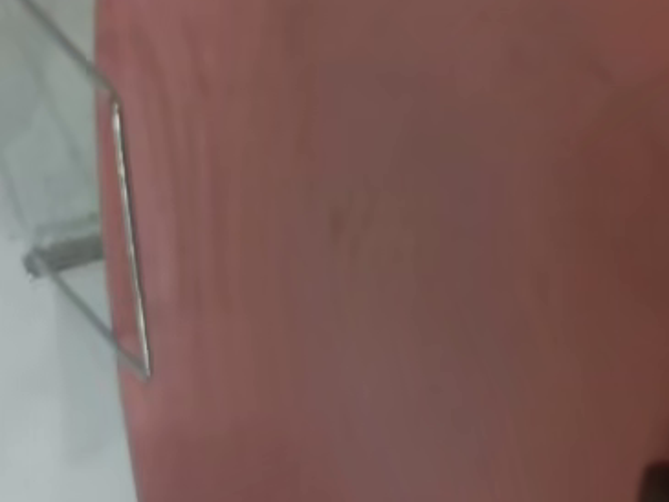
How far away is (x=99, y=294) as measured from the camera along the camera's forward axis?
32.5 cm

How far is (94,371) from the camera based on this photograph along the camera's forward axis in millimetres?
333

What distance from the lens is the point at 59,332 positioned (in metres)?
0.32

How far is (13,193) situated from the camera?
0.30m

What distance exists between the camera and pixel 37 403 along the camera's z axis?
328mm

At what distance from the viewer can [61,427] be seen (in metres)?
0.33

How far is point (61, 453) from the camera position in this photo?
0.34 metres

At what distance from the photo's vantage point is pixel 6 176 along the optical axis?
30.2 cm

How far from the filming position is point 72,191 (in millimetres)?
312
